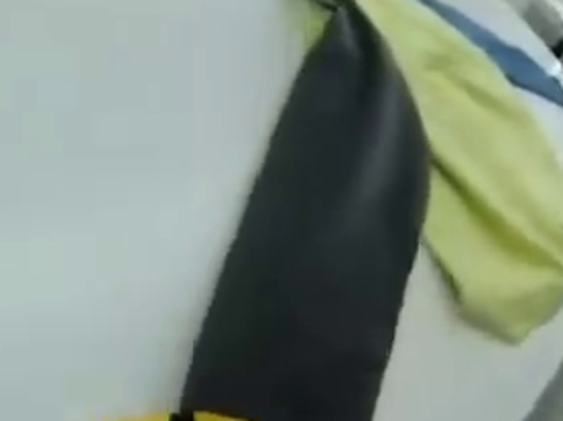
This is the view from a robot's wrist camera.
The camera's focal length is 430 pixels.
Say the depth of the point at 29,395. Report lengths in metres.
0.109

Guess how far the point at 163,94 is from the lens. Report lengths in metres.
0.200

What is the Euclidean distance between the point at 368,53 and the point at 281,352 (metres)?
0.191

